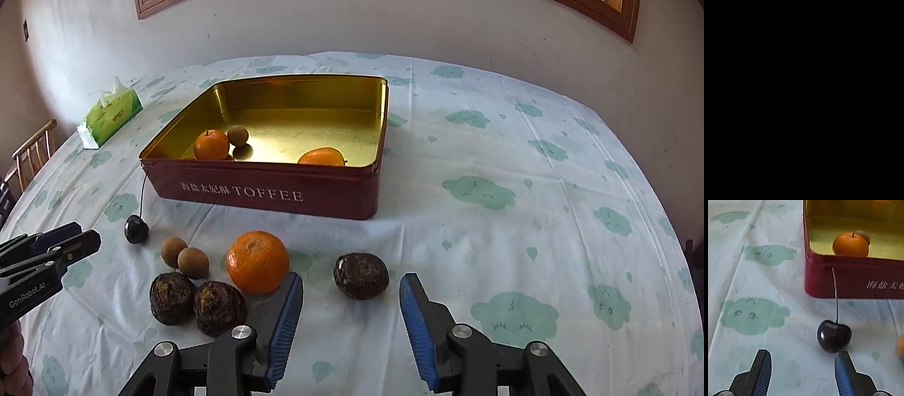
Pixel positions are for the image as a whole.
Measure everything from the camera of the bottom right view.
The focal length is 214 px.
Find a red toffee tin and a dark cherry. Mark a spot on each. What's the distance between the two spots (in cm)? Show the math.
Red toffee tin: at (894, 282), depth ≈ 19.6 cm
Dark cherry: at (833, 336), depth ≈ 16.3 cm
Gap across the image ≈ 8.1 cm
Depth gap = 19.6 - 16.3 = 3.3 cm
Straight-line distance = sqrt(gap across the image^2 + depth gap^2) = sqrt(8.1^2 + 3.3^2) = 8.7 cm
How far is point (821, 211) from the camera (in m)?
0.318
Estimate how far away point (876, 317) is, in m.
0.199
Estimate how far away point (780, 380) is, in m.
0.156
